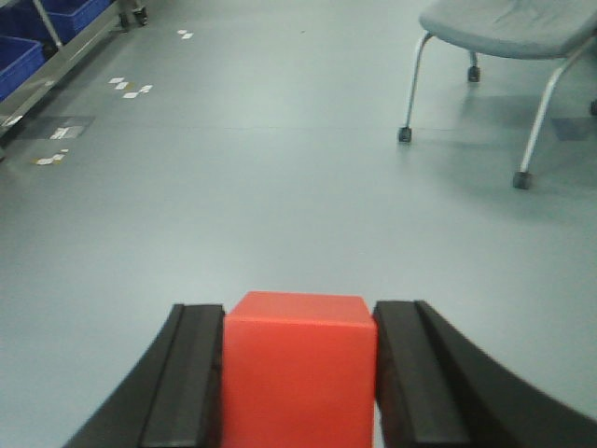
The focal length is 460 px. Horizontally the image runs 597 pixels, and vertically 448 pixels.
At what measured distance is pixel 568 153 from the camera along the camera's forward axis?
1.50 m

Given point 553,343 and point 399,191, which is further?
point 399,191

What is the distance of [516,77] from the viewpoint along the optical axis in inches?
73.47

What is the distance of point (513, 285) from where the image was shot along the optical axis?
3.900ft

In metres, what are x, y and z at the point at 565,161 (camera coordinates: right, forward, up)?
(0.851, 1.476, 0.149)

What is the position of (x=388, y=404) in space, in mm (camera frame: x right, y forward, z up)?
(15, 78, -33)

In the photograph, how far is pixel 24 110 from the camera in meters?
2.13

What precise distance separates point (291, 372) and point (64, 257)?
1.58m

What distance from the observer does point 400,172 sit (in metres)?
1.56

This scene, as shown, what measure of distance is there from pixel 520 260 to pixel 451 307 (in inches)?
9.61

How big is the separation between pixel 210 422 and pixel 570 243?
140.0cm

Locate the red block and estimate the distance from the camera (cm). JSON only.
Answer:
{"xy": [299, 377], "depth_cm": 10.0}

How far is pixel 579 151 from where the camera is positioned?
150.0 centimetres

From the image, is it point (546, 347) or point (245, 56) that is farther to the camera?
point (245, 56)

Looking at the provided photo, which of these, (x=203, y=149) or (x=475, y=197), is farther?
(x=203, y=149)

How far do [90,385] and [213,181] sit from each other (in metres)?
0.78

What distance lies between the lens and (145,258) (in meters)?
1.44

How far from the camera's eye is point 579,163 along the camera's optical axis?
1463mm
